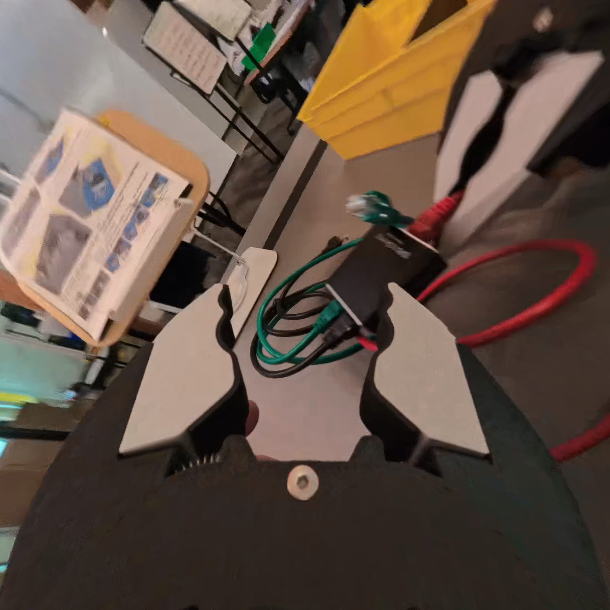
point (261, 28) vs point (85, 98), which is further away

I'd go with point (85, 98).

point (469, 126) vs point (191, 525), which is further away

I'd go with point (469, 126).

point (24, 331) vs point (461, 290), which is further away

I'd go with point (24, 331).

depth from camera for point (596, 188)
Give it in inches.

It's roughly 7.0 inches from the lens.

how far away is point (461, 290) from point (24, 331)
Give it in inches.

About 224.7 inches apart.

